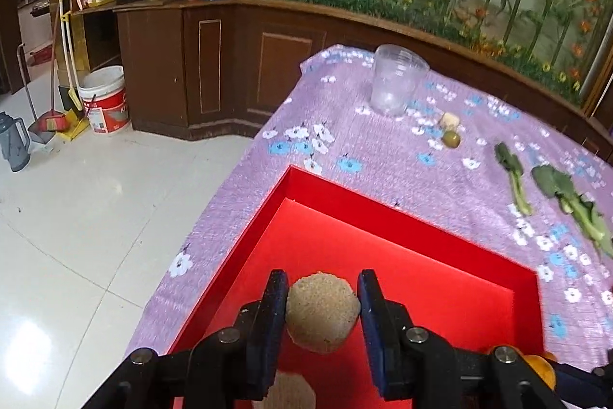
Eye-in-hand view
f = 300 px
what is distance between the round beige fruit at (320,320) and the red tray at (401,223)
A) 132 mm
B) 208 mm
A
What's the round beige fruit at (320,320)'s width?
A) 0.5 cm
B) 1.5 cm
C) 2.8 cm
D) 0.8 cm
C
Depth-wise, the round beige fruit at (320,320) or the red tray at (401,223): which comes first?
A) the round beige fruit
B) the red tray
A
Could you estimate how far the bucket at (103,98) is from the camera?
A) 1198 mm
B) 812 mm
A
